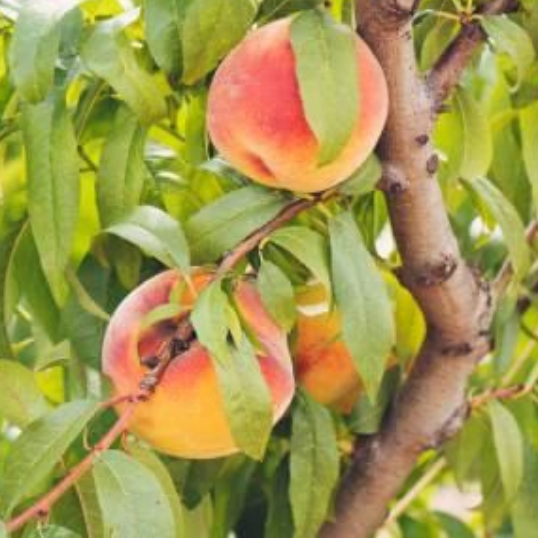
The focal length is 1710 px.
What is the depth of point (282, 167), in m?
0.620
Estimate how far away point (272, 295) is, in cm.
62.7
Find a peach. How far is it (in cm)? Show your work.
Position in the image: (189, 370)
Opposite edges: (112, 316), (276, 420)
Span in the image = √((276 − 112)² + (420 − 316)²) = 194 px
Physical span ≈ 7.3 cm
Distance = focal length × physical span / span in the image = 1710 × 7.3 / 194 = 64.3 cm
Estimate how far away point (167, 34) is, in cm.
62.5
